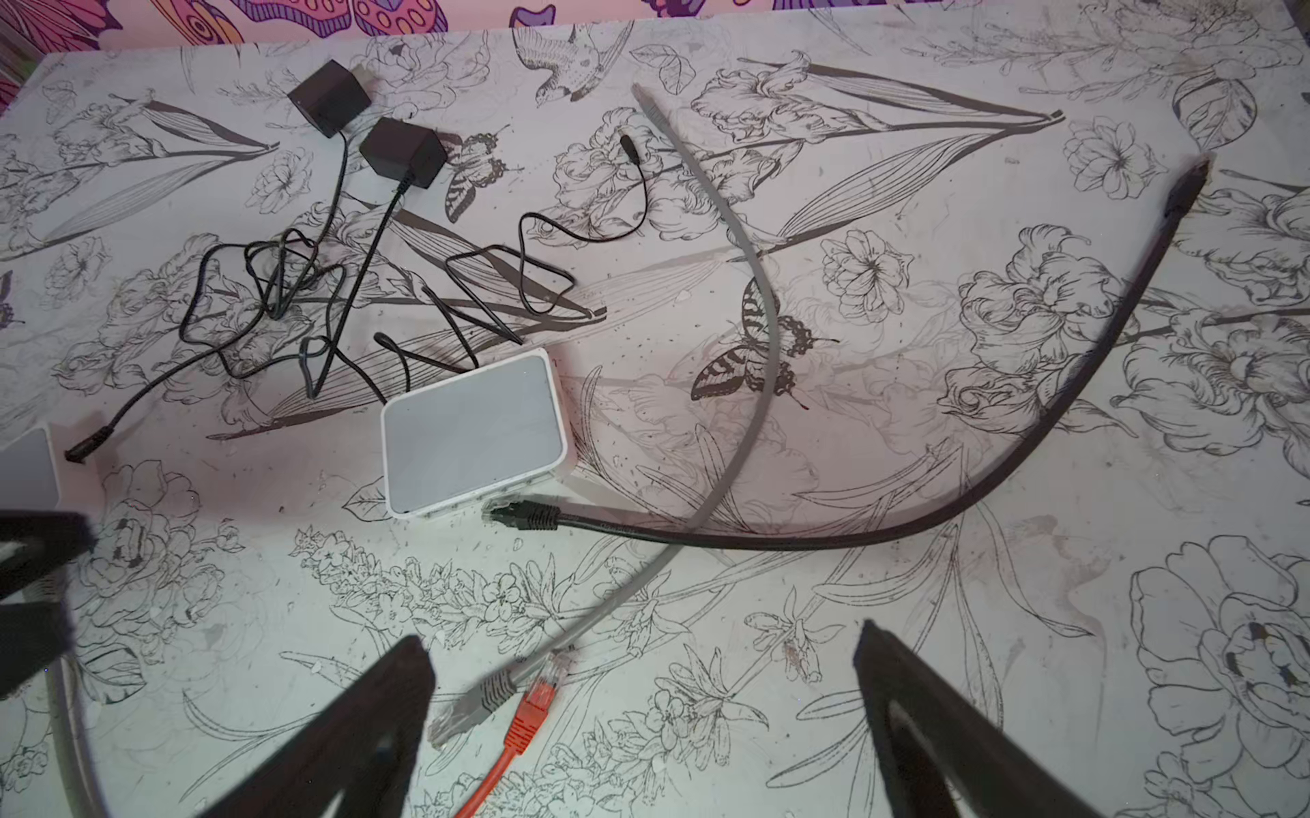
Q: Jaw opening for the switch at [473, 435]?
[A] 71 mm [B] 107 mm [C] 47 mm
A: A
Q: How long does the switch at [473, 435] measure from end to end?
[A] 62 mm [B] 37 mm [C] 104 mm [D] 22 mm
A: C
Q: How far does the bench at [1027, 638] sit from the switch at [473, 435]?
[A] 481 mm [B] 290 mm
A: B
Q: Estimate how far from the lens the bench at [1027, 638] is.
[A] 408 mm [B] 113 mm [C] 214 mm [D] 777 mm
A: C
